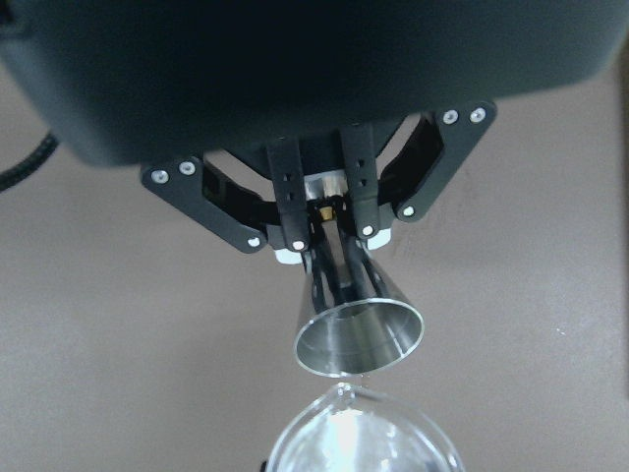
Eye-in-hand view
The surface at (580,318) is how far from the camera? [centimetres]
35 centimetres.
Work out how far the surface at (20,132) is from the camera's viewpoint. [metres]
0.33 metres.
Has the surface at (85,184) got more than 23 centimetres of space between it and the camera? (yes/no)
Yes.
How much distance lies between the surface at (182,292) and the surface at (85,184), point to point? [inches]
4 inches.
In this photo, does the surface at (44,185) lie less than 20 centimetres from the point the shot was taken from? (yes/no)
No.
